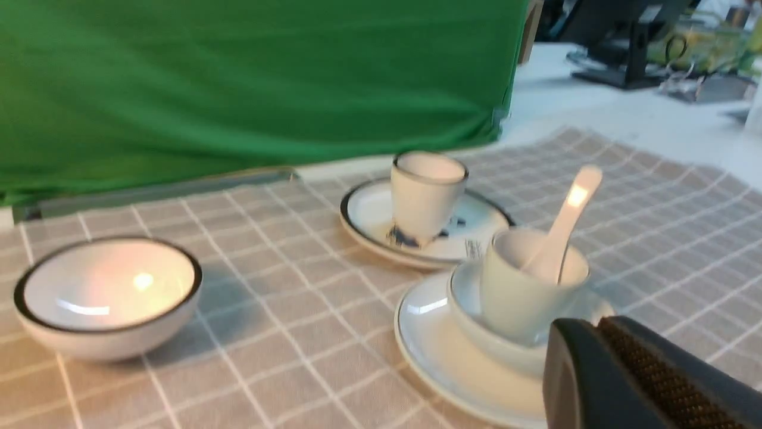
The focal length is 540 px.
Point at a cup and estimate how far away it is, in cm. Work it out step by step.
Position in the image: (525, 301)
Edges: (483, 263), (567, 306)
Apparent span = √((567 - 483)² + (306 - 263)²) = 94 px
Actual span ≈ 6.4 cm
Depth = focal length · actual span / apparent span = 540 · 6.4 / 94 = 36.8 cm
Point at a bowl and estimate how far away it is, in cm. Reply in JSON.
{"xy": [107, 295], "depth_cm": 39.4}
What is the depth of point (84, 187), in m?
0.56
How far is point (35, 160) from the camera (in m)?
0.53
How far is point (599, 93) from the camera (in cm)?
133.1
